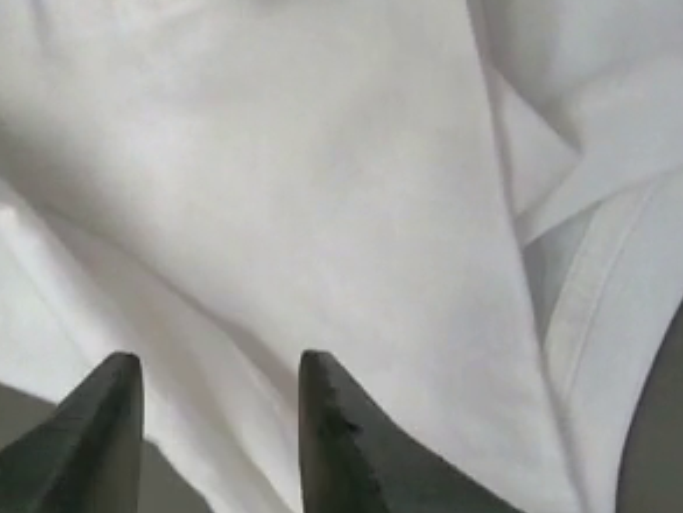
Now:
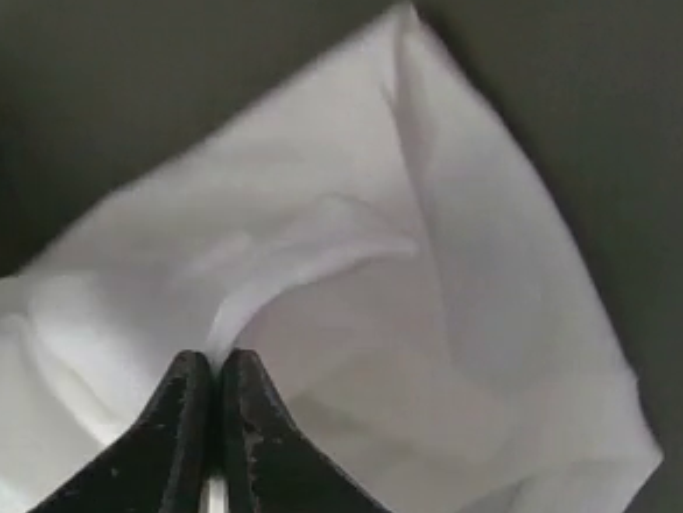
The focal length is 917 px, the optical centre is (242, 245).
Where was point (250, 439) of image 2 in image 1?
on the gripper
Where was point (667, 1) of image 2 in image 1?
out of view
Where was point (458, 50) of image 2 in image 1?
out of view
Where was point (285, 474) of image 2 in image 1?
on the gripper
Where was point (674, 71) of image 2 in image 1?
out of view
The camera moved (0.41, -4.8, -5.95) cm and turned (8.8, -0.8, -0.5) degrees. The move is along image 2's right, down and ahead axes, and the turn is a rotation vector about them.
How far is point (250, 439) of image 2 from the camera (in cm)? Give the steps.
Match in image 1: it moves with the camera, so can't triangulate
Depth by eye ≈ 10.4 cm
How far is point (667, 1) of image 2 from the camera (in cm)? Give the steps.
Match in image 1: out of view, so can't triangulate
Depth by eye ≈ 26.9 cm
